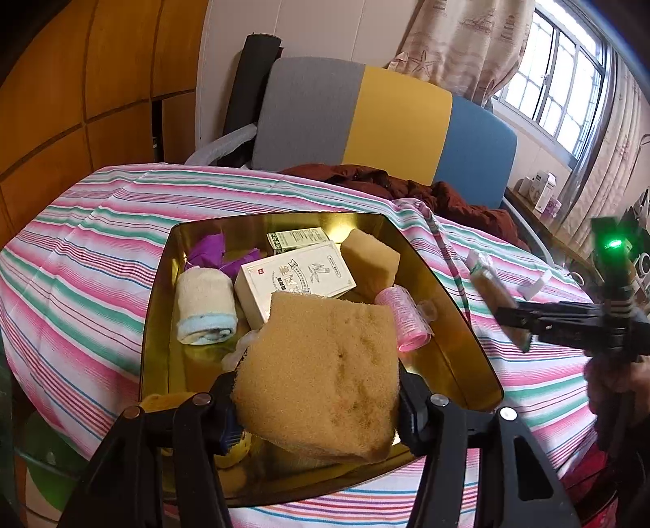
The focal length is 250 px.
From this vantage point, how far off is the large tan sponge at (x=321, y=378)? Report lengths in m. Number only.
0.085
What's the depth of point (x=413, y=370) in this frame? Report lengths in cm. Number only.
22.9
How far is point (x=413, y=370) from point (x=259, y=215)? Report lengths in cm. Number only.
24.3
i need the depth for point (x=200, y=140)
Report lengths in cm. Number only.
118.6
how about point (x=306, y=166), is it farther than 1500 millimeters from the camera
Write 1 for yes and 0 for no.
0
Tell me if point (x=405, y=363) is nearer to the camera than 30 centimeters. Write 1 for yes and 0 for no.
1
